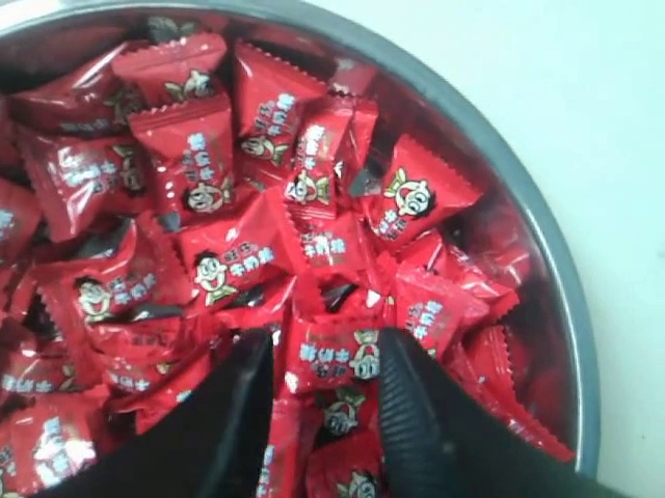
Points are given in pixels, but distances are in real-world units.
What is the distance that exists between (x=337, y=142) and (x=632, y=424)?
0.151m

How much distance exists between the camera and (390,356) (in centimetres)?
10.4

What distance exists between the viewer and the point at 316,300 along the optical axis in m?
0.155

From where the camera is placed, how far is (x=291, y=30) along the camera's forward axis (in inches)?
5.65

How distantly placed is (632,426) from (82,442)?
0.185 metres

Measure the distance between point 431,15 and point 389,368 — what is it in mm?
136

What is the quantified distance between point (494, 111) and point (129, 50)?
0.408 feet

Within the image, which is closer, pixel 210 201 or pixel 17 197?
pixel 17 197

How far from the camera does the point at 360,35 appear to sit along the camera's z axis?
0.473ft

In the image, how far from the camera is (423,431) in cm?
7.9

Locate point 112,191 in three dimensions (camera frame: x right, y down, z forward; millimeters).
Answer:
(-64, -10, 150)

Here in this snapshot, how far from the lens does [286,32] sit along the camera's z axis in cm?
14.4

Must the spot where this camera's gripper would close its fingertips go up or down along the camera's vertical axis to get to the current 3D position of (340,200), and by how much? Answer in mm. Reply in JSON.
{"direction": "up", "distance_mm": 40}

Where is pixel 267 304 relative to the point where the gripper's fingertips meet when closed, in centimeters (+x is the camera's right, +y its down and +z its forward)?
(-1.8, -0.9, 3.3)

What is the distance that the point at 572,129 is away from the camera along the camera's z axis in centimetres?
19.3

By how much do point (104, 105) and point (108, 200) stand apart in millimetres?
27

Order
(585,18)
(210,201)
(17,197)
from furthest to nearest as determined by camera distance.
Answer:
(585,18)
(210,201)
(17,197)

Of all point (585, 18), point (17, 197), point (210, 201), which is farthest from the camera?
point (585, 18)

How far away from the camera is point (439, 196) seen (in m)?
0.158

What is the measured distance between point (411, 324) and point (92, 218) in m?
0.098

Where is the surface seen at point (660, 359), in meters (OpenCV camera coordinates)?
(0.123, 0.050, 0.193)

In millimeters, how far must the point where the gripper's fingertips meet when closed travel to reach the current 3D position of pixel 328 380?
27

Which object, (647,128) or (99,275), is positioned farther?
(647,128)

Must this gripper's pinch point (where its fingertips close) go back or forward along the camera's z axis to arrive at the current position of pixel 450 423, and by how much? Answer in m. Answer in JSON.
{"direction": "back", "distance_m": 0.043}

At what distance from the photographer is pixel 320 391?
14.7 centimetres

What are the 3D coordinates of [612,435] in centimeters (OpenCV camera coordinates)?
(10.3, 7.6, 18.9)
